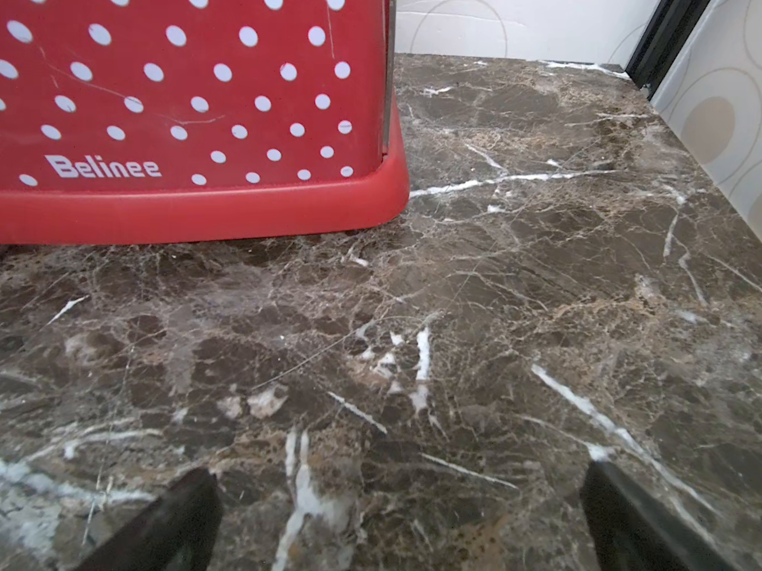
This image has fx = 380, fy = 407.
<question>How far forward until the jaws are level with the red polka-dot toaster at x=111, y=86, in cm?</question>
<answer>9.0 centimetres ahead.</answer>
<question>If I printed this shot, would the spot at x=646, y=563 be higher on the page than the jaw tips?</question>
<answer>No.</answer>
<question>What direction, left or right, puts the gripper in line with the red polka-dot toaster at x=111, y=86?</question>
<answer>That's left.</answer>
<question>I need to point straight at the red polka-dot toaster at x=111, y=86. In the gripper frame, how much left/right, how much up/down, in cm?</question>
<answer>You'd move 10.9 centimetres to the left and 8.2 centimetres up.</answer>
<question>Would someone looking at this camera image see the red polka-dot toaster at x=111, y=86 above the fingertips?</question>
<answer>Yes.</answer>
